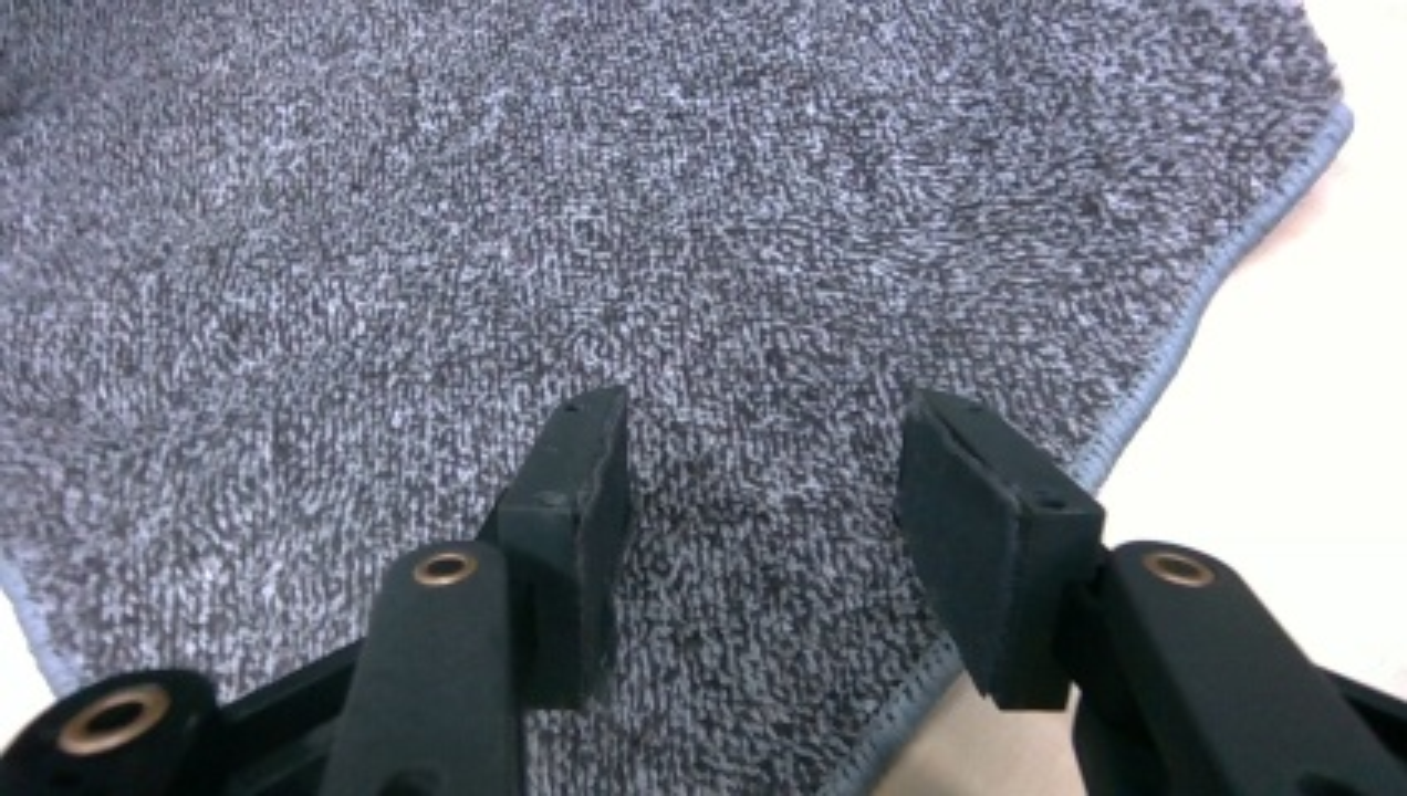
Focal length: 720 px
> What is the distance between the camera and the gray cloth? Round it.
6 in
